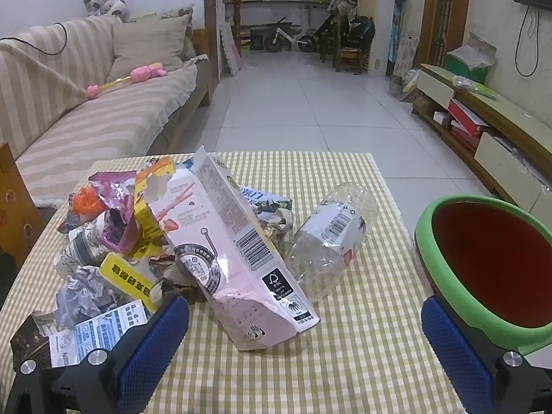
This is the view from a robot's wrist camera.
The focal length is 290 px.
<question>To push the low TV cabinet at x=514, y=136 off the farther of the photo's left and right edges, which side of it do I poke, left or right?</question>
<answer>right</answer>
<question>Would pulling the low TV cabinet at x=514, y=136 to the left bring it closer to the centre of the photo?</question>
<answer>yes</answer>
